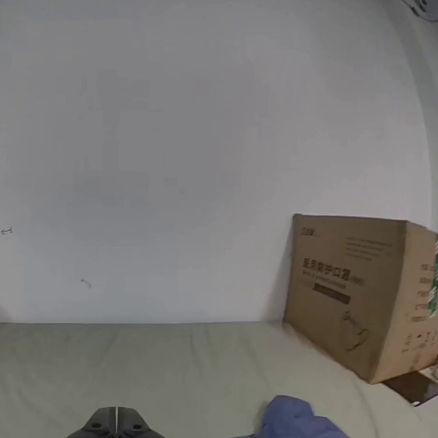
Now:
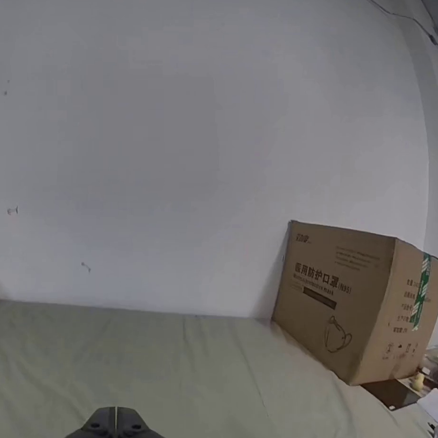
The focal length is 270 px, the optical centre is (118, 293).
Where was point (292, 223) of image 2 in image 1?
[296, 217]
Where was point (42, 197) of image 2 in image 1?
[35, 215]
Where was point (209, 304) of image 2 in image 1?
[217, 310]
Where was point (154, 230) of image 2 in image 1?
[153, 238]
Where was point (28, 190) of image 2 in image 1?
[20, 209]
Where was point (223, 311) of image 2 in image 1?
[232, 316]
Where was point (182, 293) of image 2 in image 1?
[188, 302]
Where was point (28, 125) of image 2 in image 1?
[14, 143]
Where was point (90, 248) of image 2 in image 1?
[88, 263]
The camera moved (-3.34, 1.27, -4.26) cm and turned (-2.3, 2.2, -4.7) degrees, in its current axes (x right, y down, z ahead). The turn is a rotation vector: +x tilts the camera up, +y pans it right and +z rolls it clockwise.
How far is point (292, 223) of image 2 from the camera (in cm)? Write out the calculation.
In image 1: (296, 217)
Lens distortion: too large to triangulate
Depth by eye ≈ 107.9 cm
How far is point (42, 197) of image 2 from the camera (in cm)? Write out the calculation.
In image 1: (35, 215)
Lens distortion: too large to triangulate
Depth by eye ≈ 105.1 cm
